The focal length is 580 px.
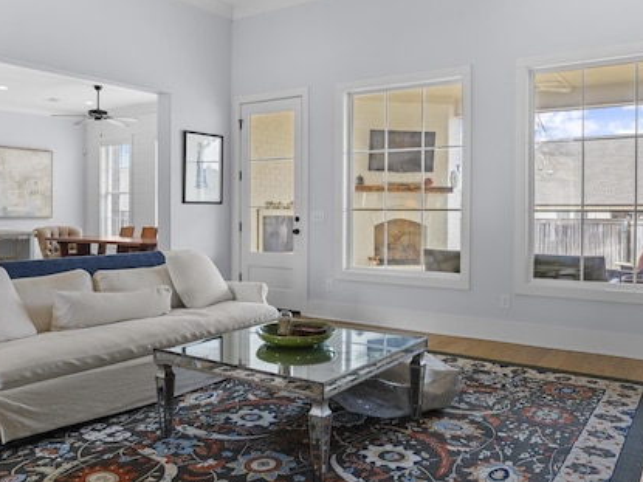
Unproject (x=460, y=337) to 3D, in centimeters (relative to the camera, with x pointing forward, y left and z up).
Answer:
(501, -120, -82)

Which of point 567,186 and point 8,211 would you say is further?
point 8,211

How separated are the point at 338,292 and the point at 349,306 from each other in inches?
7.3

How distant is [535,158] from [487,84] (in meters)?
0.75

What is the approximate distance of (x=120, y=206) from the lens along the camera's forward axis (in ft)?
34.7

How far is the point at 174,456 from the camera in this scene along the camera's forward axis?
2.60 m

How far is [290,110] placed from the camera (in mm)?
6060

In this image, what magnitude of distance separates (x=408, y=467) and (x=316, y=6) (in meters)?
4.72

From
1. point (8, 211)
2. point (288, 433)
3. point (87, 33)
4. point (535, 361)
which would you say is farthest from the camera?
point (8, 211)

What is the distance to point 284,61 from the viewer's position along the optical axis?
6060 millimetres

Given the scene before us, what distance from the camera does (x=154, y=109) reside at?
9828mm

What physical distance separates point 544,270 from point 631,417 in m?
1.79

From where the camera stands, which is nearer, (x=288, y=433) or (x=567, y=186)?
(x=288, y=433)

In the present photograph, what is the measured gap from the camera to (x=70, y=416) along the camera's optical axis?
2900mm

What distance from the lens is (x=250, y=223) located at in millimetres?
6447

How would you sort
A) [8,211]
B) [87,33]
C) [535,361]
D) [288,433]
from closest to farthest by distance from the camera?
[288,433] < [535,361] < [87,33] < [8,211]

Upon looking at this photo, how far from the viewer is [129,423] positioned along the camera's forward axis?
302cm

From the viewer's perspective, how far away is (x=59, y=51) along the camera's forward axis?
4.83 m

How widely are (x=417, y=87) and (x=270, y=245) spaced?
2.28 m

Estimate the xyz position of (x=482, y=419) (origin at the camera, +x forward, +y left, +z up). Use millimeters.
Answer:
(3060, -844, -931)

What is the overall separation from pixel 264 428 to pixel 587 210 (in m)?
3.13

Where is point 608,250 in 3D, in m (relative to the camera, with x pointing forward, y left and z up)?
(4.50, -2.23, -0.07)

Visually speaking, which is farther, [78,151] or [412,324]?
[78,151]
